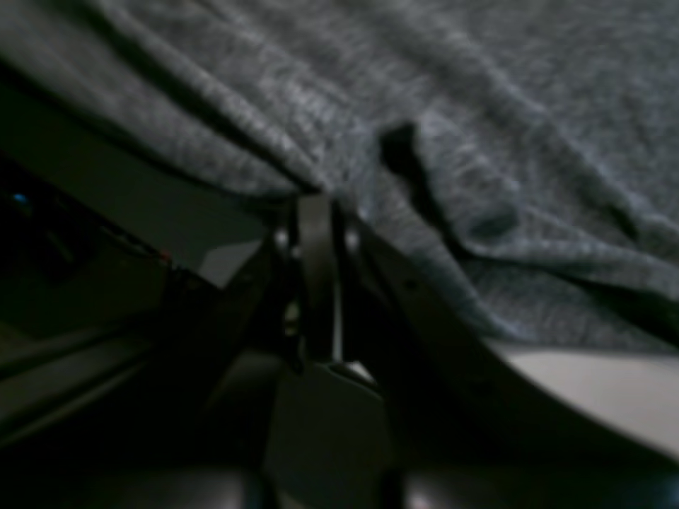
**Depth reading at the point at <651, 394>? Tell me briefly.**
Close to 160 mm.

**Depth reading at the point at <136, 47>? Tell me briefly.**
Close to 131 mm.

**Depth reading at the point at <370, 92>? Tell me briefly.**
Close to 152 mm.

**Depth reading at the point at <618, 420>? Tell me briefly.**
Close to 159 mm.

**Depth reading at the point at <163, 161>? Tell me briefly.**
Close to 135 mm.

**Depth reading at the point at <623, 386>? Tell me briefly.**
Close to 159 mm.

